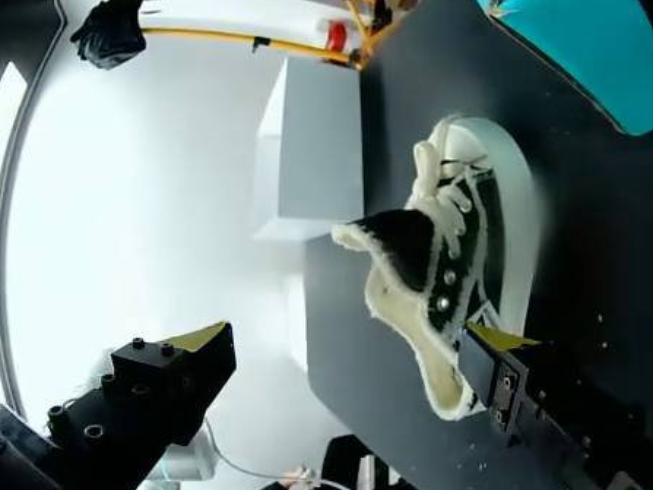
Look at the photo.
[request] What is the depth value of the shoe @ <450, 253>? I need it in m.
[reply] 0.191 meters.
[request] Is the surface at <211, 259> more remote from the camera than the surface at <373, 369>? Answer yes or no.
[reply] Yes.
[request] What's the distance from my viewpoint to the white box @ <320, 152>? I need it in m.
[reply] 0.478 meters.
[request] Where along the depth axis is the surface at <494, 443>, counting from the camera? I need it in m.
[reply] 0.215 meters.
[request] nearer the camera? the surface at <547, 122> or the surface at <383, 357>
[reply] The surface at <547, 122>.
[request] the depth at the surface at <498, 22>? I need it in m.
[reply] 0.066 meters.
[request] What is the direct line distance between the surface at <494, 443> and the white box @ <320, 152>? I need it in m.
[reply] 0.459 meters.
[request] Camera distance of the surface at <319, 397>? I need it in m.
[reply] 0.713 meters.
